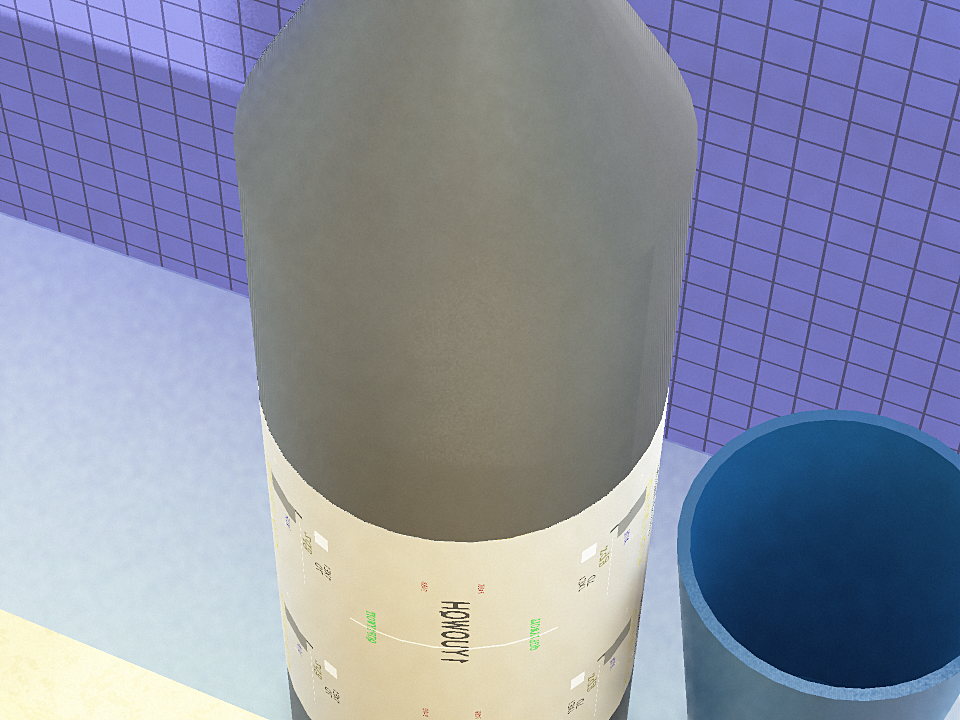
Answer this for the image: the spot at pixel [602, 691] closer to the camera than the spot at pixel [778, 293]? Yep.
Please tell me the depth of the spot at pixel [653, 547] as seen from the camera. Approximately 28.1 inches.
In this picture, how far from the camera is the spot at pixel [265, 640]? Approximately 27.4 inches.
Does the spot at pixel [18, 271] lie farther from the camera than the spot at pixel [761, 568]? Yep.
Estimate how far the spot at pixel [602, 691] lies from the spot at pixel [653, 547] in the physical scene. Approximately 4.1 inches.
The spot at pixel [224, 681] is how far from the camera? Approximately 27.1 inches.
